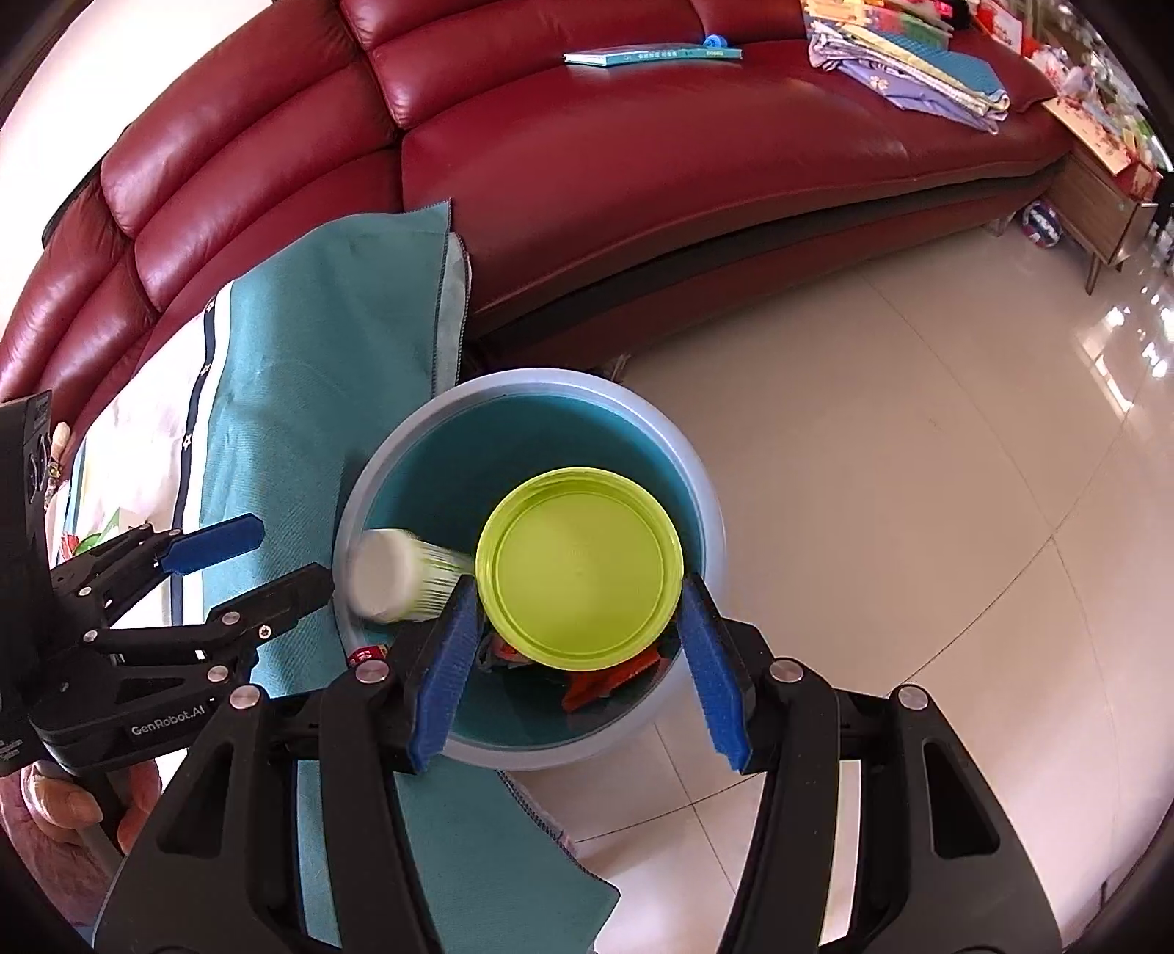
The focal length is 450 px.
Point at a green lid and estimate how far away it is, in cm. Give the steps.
Position in the image: (580, 564)
Edges: (475, 569), (683, 569)
Span in pixels = 683 − 475 = 208 px
True span ≈ 5.6 cm
Depth = focal length × true span / span in pixels = 450 × 5.6 / 208 = 12.1 cm
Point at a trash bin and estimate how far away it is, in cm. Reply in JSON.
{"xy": [442, 472], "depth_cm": 31.9}
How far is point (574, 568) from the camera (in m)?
0.123
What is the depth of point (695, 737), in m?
0.532
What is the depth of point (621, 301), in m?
0.538
